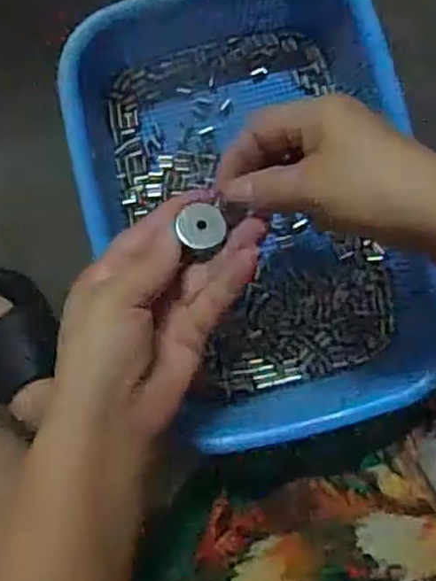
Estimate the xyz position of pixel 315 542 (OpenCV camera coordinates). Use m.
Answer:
(0.056, 0.144, 0.413)

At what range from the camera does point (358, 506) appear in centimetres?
44.8

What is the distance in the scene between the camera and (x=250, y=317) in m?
0.494

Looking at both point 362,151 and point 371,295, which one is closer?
point 362,151

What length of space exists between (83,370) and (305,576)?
6.75 inches

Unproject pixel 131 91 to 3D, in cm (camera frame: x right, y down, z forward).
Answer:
(-6.2, -14.3, 48.2)

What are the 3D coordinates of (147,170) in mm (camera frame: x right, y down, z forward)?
(-50, -86, 485)

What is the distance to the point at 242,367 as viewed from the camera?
1.620 ft

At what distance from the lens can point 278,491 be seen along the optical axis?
476mm

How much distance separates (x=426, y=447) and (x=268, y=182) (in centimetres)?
21.1

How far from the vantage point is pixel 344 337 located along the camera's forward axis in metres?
0.493

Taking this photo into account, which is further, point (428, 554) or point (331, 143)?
point (428, 554)

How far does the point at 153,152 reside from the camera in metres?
0.485

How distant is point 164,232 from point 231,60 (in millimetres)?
175

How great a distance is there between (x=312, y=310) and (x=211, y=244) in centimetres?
14.0

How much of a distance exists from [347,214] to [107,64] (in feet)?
0.755

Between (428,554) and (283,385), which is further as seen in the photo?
(283,385)

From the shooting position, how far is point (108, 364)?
1.109 ft

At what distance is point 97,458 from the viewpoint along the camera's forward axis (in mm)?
336

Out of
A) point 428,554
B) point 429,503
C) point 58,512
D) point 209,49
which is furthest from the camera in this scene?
point 209,49

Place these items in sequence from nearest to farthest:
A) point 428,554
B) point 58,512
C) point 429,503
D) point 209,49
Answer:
point 58,512 < point 428,554 < point 429,503 < point 209,49

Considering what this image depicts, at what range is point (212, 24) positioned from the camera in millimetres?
476

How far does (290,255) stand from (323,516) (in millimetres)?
173
